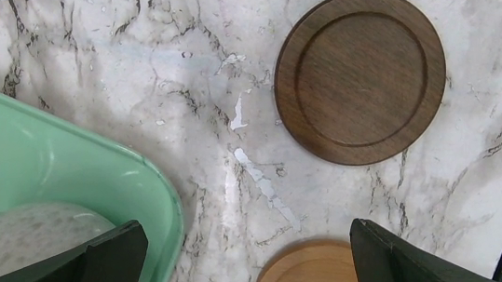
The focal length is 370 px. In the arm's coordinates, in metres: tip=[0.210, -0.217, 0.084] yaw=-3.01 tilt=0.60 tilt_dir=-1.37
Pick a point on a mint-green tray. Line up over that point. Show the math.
Mint-green tray: at (26, 154)
Going straight down, the gripper lands at: (258, 181)
Error right in the picture: about -0.136 m
Error up in the picture: about 0.017 m
Picture right, in the arm's axes = (cos(yaw), sin(yaw)) = (cos(-3.01), sin(-3.01)) = (-0.991, -0.131)
Picture up, in the arm's axes = (-sin(yaw), cos(yaw)) = (0.131, -0.991)
Move = error right * picture right + error up * picture up = -0.136 * (-0.991, -0.131) + 0.017 * (0.131, -0.991) = (0.137, 0.001) m
Target = tip + move = (0.210, -0.217) + (0.137, 0.001) = (0.347, -0.216) m
Length of the move = sqrt(0.137^2 + 0.001^2) = 0.137 m
Lined up before moving (within 0.02 m)? 0.137 >= 0.02, so no
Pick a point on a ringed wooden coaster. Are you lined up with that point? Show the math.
Ringed wooden coaster: at (359, 75)
Going straight down, the gripper lands at: (258, 181)
Error right in the picture: about 0.054 m
Error up in the picture: about 0.060 m
Picture right, in the arm's axes = (cos(yaw), sin(yaw)) = (cos(-3.01), sin(-3.01)) = (-0.991, -0.131)
Picture up, in the arm's axes = (-sin(yaw), cos(yaw)) = (0.131, -0.991)
Move = error right * picture right + error up * picture up = 0.054 * (-0.991, -0.131) + 0.060 * (0.131, -0.991) = (-0.046, -0.067) m
Target = tip + move = (0.210, -0.217) + (-0.046, -0.067) = (0.164, -0.284) m
Length of the move = sqrt((-0.046)^2 + (-0.067)^2) = 0.081 m
Lined up (within 0.02 m)? 0.081 >= 0.02, so no
